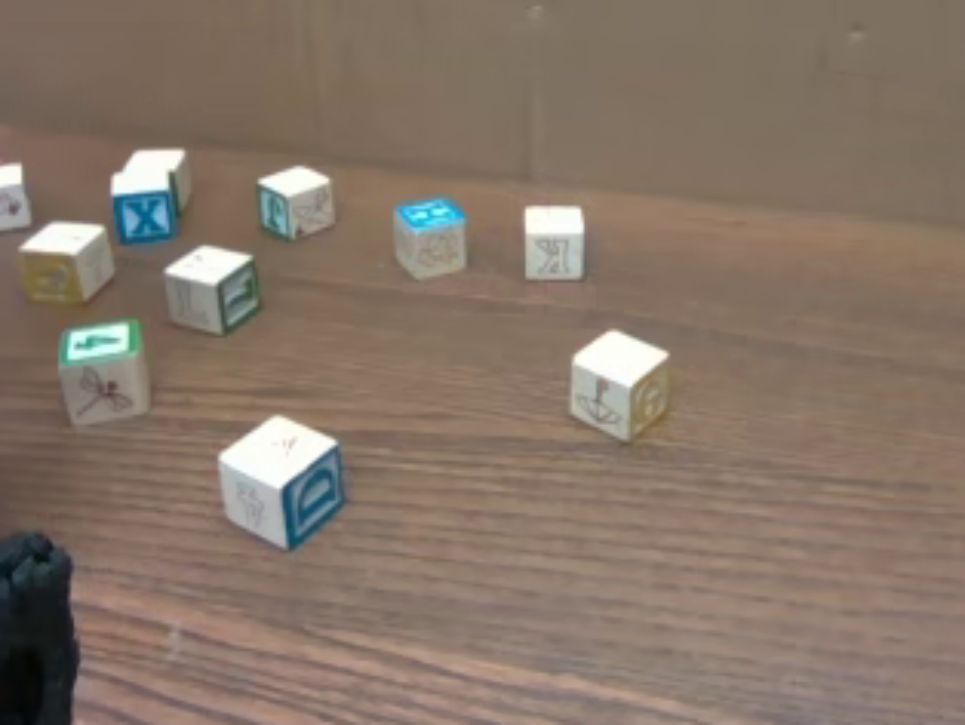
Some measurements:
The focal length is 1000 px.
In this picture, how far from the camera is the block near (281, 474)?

The block near (281, 474) appears at a camera distance of 13.4 in.

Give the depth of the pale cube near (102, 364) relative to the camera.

The depth at the pale cube near (102, 364) is 15.8 in.

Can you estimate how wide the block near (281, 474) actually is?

To fit around the block near (281, 474), the fingers should spread 1.7 in.

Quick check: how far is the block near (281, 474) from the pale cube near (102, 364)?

The pale cube near (102, 364) lies at a distance from the block near (281, 474) of about 4.4 in.

